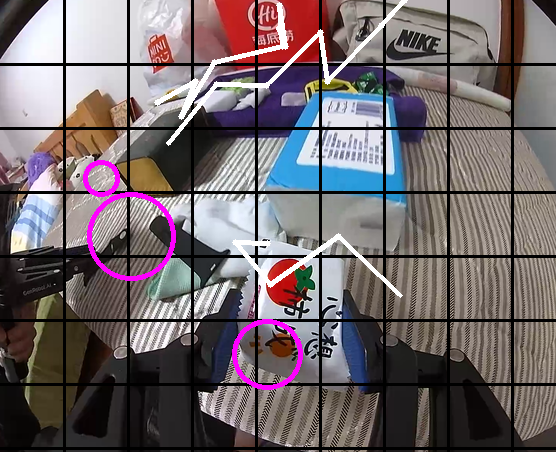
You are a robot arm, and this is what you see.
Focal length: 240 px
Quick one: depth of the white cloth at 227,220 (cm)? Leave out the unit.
17.8
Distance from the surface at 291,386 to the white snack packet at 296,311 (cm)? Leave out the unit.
7.1
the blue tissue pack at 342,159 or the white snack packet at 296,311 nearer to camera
white snack packet
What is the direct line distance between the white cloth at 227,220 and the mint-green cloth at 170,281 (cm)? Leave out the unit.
6.8
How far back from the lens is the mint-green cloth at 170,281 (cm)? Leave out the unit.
17.1
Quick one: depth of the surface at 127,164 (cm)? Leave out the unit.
22.6
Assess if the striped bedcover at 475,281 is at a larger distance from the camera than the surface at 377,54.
No
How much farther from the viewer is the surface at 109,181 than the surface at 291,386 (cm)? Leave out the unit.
21.7
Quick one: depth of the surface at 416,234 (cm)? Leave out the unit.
16.7
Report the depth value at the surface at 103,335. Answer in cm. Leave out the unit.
16.7
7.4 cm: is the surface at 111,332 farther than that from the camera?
Yes
